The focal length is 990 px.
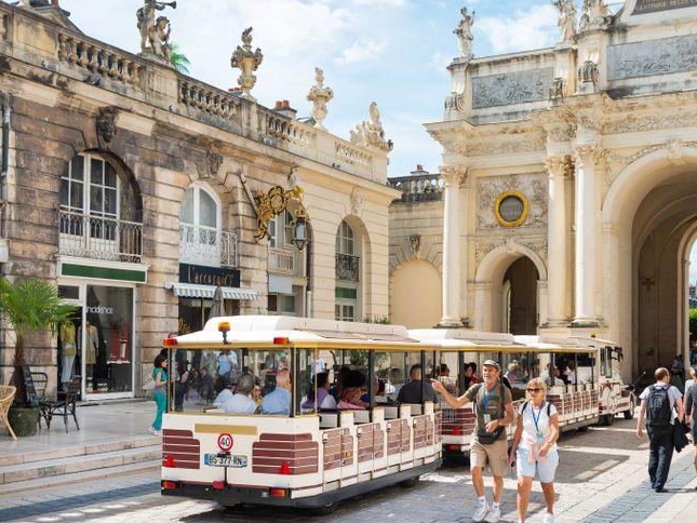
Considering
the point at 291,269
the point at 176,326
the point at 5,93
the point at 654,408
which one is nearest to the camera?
the point at 654,408

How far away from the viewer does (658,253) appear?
42458 mm

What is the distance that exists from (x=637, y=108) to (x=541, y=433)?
2334 cm

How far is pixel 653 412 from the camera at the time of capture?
1220 centimetres

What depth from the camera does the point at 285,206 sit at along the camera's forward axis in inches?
1030

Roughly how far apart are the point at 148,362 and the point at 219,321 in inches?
457

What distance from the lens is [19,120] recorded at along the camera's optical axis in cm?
1874

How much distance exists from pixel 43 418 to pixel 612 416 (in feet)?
40.7

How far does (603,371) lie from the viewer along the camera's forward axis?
886 inches

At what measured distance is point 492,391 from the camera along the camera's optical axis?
10.2 meters

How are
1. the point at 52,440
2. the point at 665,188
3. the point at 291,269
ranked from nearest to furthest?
the point at 52,440 → the point at 291,269 → the point at 665,188

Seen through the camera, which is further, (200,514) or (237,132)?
(237,132)

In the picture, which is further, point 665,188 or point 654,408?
point 665,188

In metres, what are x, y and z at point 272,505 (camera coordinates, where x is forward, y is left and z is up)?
(10.46, 0.79, -2.55)

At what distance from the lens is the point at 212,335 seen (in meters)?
10.7

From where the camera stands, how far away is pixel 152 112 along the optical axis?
21789 mm

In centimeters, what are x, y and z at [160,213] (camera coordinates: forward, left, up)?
(2232, 421, 108)

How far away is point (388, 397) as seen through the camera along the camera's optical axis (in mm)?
12294

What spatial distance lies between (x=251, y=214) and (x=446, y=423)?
1212cm

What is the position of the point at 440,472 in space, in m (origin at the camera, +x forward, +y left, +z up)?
(14.22, -1.32, -3.02)

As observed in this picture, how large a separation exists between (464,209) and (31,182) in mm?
19138

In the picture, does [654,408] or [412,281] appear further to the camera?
[412,281]

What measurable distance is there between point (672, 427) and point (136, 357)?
1294 cm
